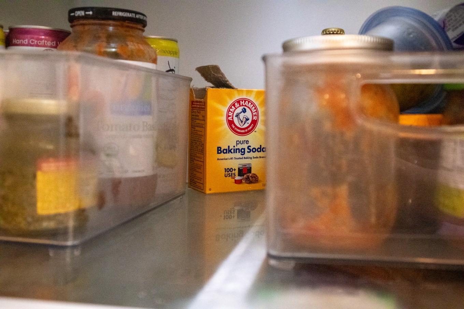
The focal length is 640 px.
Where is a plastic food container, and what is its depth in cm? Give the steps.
Pixel: (411, 40)
Edges: (396, 6), (431, 112)
Apparent size = sqrt((431 - 396)^2 + (112 - 6)^2) = 112 px
Physical size: about 10.7 cm
Distance from the camera = focal length * physical size / apparent size = 640 * 10.7 / 112 = 61.1 cm
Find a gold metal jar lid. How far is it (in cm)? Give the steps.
Pixel: (337, 42)
Edges: (282, 44), (392, 41)
Apparent size = sqrt((392 - 282)^2 + (44 - 41)^2) = 110 px
Physical size: about 8.5 cm
Distance from the camera = focal length * physical size / apparent size = 640 * 8.5 / 110 = 49.5 cm
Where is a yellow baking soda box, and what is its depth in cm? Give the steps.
Pixel: (226, 140)
Edges: (226, 89), (227, 191)
Apparent size = sqrt((227 - 226)^2 + (191 - 89)^2) = 102 px
Physical size: about 12.1 cm
Distance from the camera = focal length * physical size / apparent size = 640 * 12.1 / 102 = 75.9 cm
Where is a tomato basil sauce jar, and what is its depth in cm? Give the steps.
Pixel: (121, 107)
Edges: (108, 9), (132, 211)
Apparent size = sqrt((132 - 108)^2 + (211 - 9)^2) = 203 px
Physical size: about 18.9 cm
Distance from the camera = focal length * physical size / apparent size = 640 * 18.9 / 203 = 59.6 cm
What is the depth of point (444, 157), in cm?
49.3
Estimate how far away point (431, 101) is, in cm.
58.6
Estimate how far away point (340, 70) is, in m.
0.475
